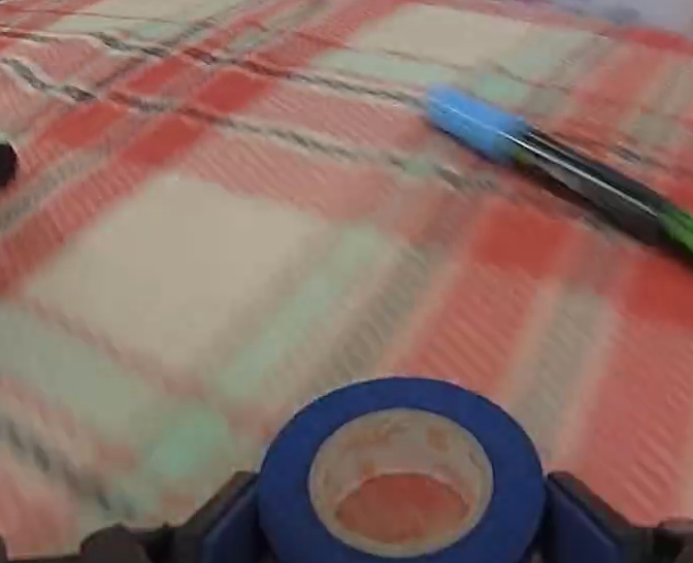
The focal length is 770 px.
Distance of the point at x=649, y=323 relative to the point at x=239, y=22? Report lengths in cm.
Approximately 28.2 cm.
What's the camera depth reading for the point at x=239, y=22? Report lengths in cm.
Approximately 39.1 cm.
Which is the far one, the point at x=413, y=463 or the point at x=206, y=333?
The point at x=206, y=333.
I'd like to know the distance between the point at x=413, y=463 and the point at x=425, y=358. Report lengths in cm.
Approximately 5.4 cm.
Between the point at x=21, y=165 and the point at x=299, y=253, what's the distance? Report lengths in cm.
Approximately 13.9 cm.
how much further is the point at x=21, y=165 than the point at x=299, y=253 from the cam
Report lengths in cm.
Approximately 6.1 cm.
